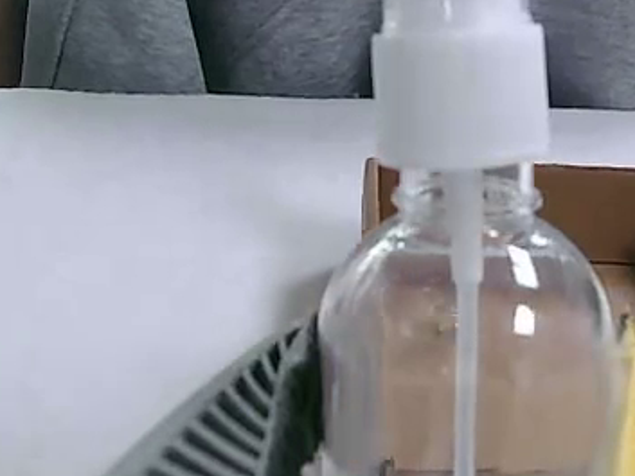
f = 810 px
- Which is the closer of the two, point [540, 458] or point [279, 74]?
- Point [540, 458]
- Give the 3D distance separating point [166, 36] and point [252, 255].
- ~0.198 metres
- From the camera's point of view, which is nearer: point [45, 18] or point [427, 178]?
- Point [427, 178]
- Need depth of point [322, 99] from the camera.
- ~0.502 metres
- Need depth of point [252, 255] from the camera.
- ~0.380 metres
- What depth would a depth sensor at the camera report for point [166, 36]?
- ~0.511 metres
